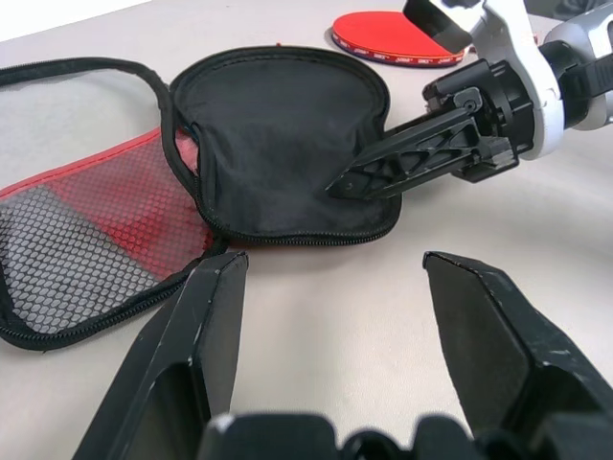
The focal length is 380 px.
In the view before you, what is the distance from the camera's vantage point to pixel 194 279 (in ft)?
0.25

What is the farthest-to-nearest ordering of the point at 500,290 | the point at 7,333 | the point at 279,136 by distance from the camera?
the point at 279,136, the point at 7,333, the point at 500,290

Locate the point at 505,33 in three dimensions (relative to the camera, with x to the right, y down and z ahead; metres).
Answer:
(0.096, -0.098, 0.181)

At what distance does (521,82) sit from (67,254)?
242mm

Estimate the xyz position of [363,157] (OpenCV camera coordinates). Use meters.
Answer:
(0.029, -0.040, 0.196)

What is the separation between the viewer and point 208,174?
21.0cm

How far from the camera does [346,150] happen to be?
24.3 centimetres

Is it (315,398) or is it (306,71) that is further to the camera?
(306,71)

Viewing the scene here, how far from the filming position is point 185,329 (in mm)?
65

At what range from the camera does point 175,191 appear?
0.745ft

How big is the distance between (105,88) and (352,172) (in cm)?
27.0

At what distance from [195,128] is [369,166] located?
0.12 m

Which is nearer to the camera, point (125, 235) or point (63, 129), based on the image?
point (125, 235)

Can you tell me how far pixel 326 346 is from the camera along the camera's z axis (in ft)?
0.58

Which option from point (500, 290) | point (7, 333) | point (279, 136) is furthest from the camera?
point (279, 136)

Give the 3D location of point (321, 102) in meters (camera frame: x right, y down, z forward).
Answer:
(0.011, -0.101, 0.288)

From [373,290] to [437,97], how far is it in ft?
0.35

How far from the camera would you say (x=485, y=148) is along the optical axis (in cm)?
19.0

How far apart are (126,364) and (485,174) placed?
19.8 cm

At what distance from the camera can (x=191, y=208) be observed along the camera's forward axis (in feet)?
0.72

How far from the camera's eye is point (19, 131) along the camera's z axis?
0.28m

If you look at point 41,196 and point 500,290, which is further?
point 41,196

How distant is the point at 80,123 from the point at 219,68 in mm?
120
